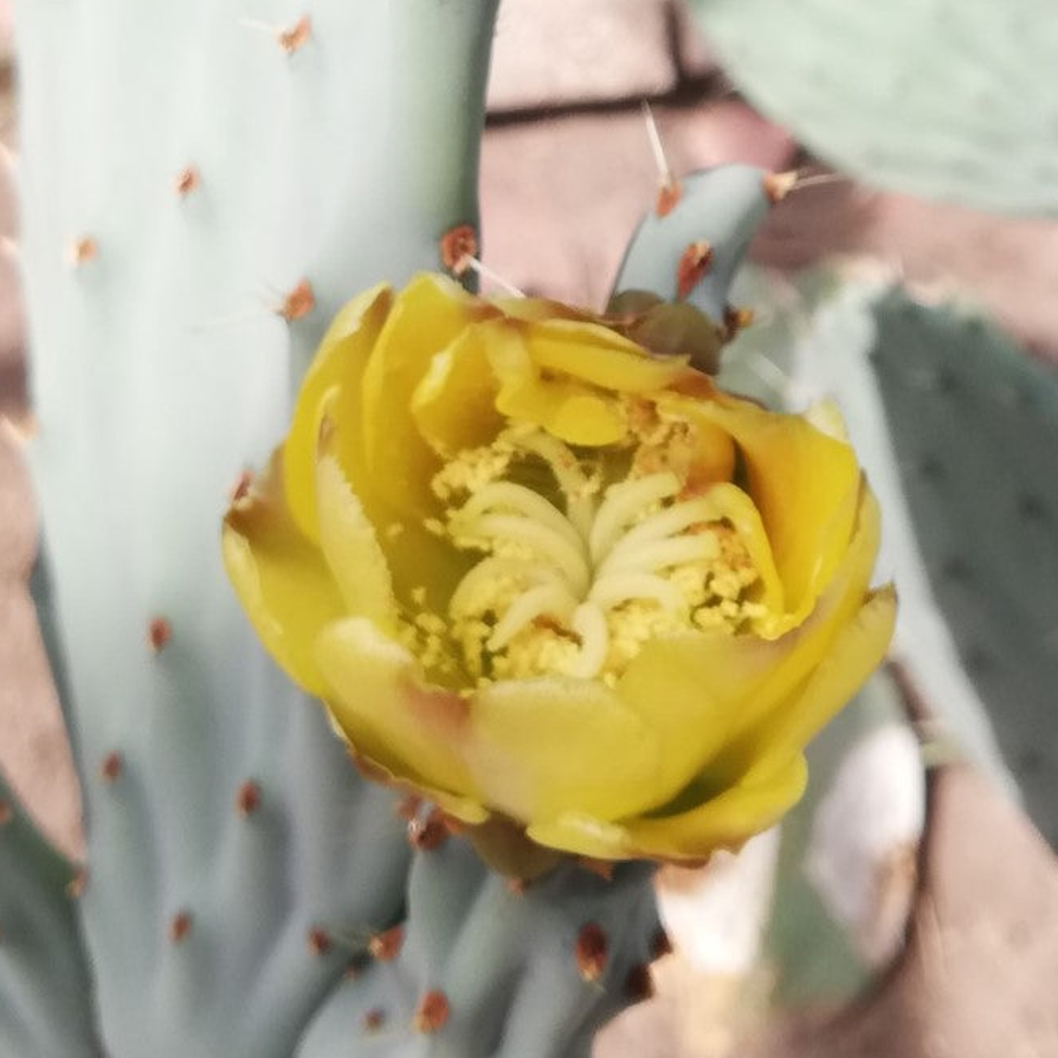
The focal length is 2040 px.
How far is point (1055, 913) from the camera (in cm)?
54.8
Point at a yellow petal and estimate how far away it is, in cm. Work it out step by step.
Position in the image: (686, 826)
Edges: (531, 839), (799, 797)
Size in the image = sqrt((799 - 531)^2 + (839 - 797)^2) = 271 px
Actual size ≈ 2.6 cm
Depth = focal length * actual size / size in the image = 2040 * 2.6 / 271 = 19.6 cm
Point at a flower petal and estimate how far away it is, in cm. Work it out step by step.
Position in the image: (315, 386)
Edges: (289, 508), (376, 286)
Size in the image = sqrt((376 - 289)^2 + (508 - 286)^2) = 238 px
Actual size ≈ 2.5 cm
Depth = focal length * actual size / size in the image = 2040 * 2.5 / 238 = 21.4 cm
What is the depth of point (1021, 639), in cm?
37.1
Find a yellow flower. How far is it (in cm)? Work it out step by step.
Position in the image: (558, 576)
Edges: (287, 441), (834, 712)
Size in the image = sqrt((834 - 287)^2 + (712 - 441)^2) = 610 px
Actual size ≈ 6.3 cm
Depth = focal length * actual size / size in the image = 2040 * 6.3 / 610 = 21.1 cm
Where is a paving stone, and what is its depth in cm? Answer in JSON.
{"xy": [583, 31], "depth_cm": 81.1}
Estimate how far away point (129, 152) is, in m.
0.279
